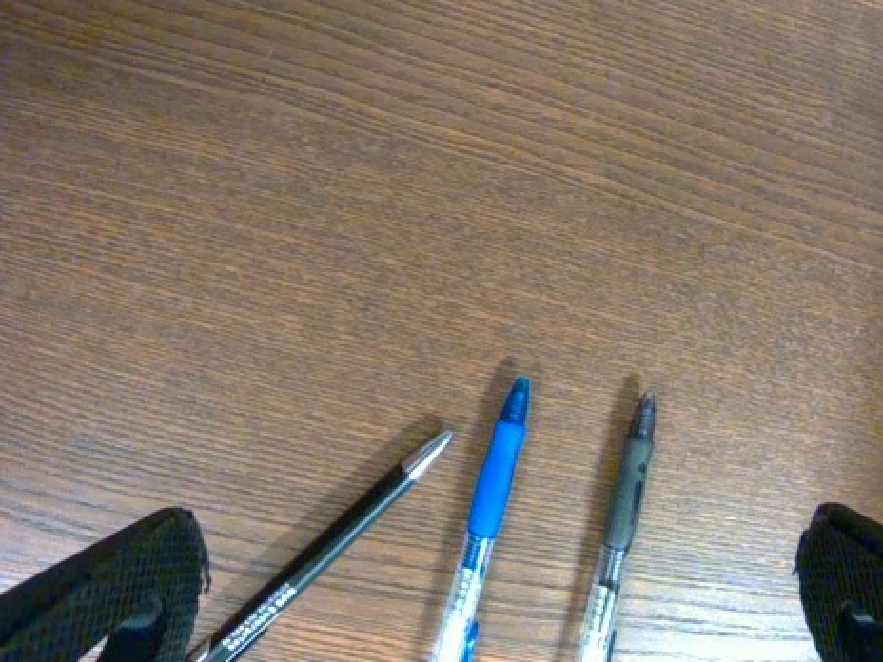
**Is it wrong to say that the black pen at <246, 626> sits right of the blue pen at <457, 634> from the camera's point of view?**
Yes.

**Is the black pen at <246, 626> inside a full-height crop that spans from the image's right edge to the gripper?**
No.

